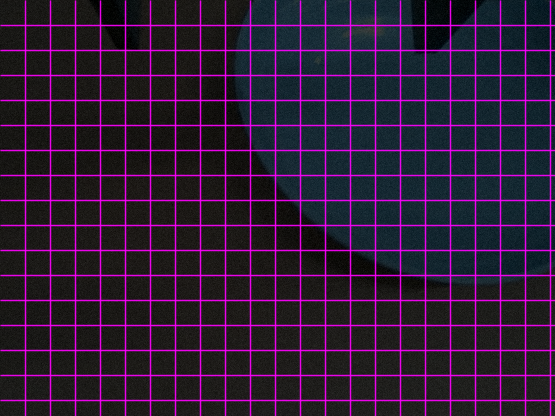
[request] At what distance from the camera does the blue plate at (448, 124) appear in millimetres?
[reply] ~248 millimeters
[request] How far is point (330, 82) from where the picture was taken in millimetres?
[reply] ~244 millimeters
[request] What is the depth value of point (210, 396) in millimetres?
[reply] ~186 millimeters
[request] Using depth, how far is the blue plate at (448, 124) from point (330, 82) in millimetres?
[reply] ~66 millimeters
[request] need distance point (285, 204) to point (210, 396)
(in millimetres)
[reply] ~91 millimeters
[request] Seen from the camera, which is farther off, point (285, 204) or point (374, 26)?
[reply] Point (374, 26)
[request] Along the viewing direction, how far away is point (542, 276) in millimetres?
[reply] ~233 millimeters
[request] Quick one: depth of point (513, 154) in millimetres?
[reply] ~248 millimeters
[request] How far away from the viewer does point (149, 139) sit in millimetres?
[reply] ~221 millimeters
